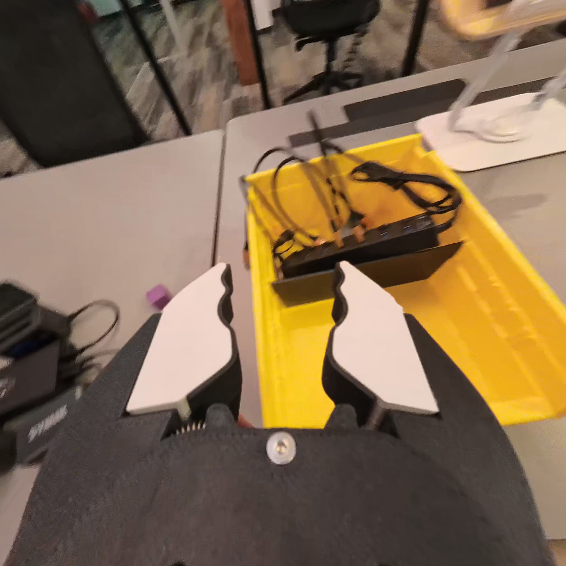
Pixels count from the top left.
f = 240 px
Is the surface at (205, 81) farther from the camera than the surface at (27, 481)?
yes
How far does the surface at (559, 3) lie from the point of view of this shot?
9.6 inches
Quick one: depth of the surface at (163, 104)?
95.6 inches
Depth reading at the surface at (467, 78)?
19.8 inches
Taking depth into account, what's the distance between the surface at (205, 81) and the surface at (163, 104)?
20.7 inches
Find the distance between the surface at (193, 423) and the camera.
2.6 inches
